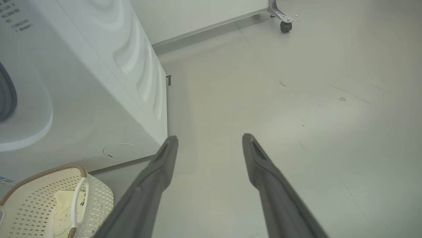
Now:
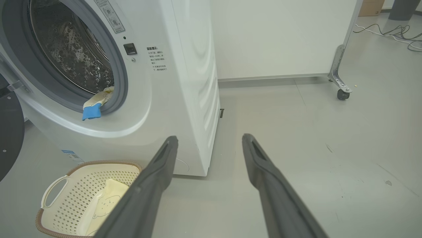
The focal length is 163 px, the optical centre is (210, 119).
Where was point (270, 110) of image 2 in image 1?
[220, 62]
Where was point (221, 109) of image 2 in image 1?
[168, 76]
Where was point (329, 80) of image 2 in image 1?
[271, 15]
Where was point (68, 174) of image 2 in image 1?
[1, 204]
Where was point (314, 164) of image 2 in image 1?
[271, 103]
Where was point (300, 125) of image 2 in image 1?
[251, 69]
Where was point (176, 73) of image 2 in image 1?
[50, 28]
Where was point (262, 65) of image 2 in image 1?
[198, 15]
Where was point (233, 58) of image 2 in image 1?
[164, 12]
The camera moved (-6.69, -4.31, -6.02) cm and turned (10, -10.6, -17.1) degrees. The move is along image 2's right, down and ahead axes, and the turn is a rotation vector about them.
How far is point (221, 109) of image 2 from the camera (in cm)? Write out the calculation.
Same point in image 1: (168, 76)
Lens distortion: small
With the camera's turn undone = (168, 76) rotated by (-10, 10.6, 17.1) degrees = (209, 100)
Shift in x = 209 - 221 = -12 px
Pixels from centre = 209 - 210 = -1 px
Depth = (focal length * move right - pixels from centre * move ahead) / shift = (163 * (-6.69) - (-1) * (-6.02)) / (-12) = (-1090.47 - 6.02) / (-12) = -1096.49 / (-12) = 91.4 cm
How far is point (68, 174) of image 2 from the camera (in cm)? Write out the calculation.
Same point in image 1: (1, 204)
Lens distortion: too large to triangulate
Estimated depth: about 52.9 cm
